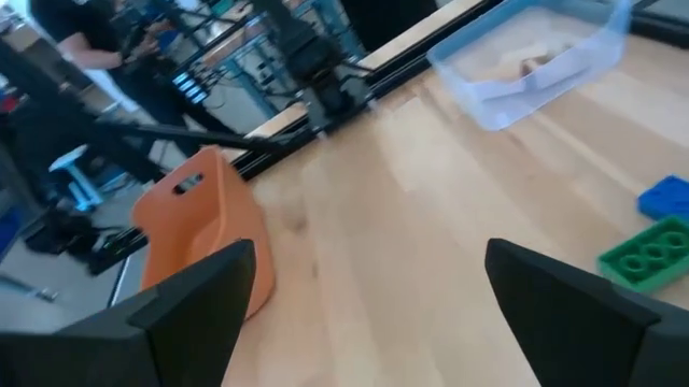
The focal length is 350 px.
1. Which vertical direction in the image takes the gripper away from the green block near [644, 263], down or up?
Up.
2. Would a 370 mm advance of the gripper push its fingertips past the spot where they're even with the blue block near [663, 200]?
Yes.
3. Is 86 mm forward too short, in the sense that the gripper's fingertips would stop short of the green block near [644, 263]?
Yes.
4. Which way in the image, up or down, should the robot move the green block near [644, 263] to put it at the blue block near [663, 200]?
Up.
